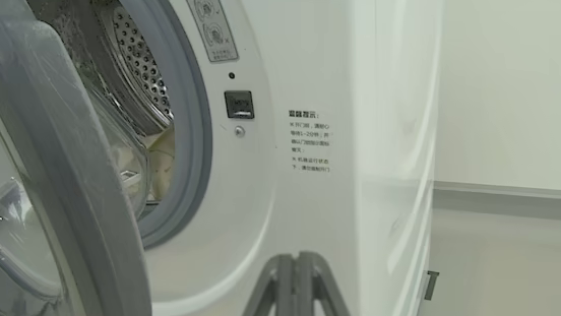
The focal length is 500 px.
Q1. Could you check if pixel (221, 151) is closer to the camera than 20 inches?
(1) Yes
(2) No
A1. 1

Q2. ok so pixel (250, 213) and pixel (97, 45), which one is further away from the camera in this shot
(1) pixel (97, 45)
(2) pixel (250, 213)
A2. 1

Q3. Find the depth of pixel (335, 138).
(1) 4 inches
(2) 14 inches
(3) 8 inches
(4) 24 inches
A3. 2

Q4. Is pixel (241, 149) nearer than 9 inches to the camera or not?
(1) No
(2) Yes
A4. 1

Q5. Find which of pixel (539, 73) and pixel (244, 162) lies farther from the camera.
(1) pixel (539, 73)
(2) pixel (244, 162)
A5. 1

